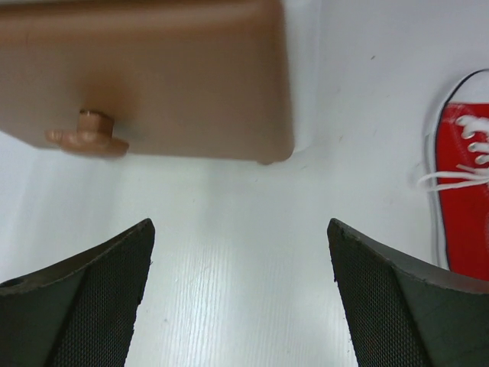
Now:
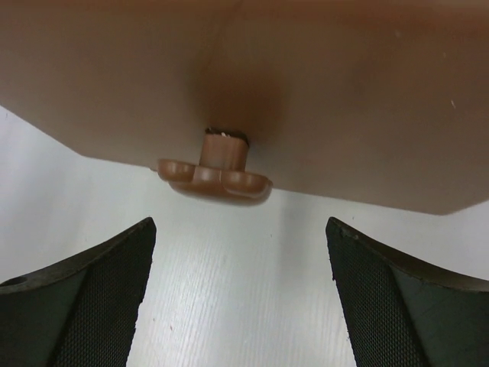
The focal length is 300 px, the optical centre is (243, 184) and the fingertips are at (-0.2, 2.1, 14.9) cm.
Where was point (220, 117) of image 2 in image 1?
[90, 102]
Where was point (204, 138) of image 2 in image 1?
[78, 116]
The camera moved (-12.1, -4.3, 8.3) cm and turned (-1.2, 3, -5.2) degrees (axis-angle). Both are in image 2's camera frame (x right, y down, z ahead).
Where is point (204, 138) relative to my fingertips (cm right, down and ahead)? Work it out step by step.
Same point in image 1: (78, 116)
Lens distortion: small
Corrected for the turn = (78, 116) rotated by (1.2, -3, 5.2) degrees = (63, 91)
Parallax in x = 63 - 204 = -141 px
Pixels from centre = 63 - 243 = -180 px
Depth = (focal length · move right - pixels from centre · move ahead) / parallax = (300 · (-12.1) - (-180) · 8.3) / (-141) = (-3630 - (-1494)) / (-141) = -2136 / (-141) = 15.1 cm
Right of the camera = (x - centre x) · depth / focal length = (204 - 243) · 15.1 / 300 = -2.0 cm
Down from the camera = (y - centre y) · depth / focal length = (138 - 184) · 15.1 / 300 = -2.3 cm
Offset = (right, down, depth) - fingertips = (-2.0, -2.3, 15.1) - (-0.2, 2.1, 14.9) = (-1.8, -4.4, 0.2) cm
Between the fingers? no
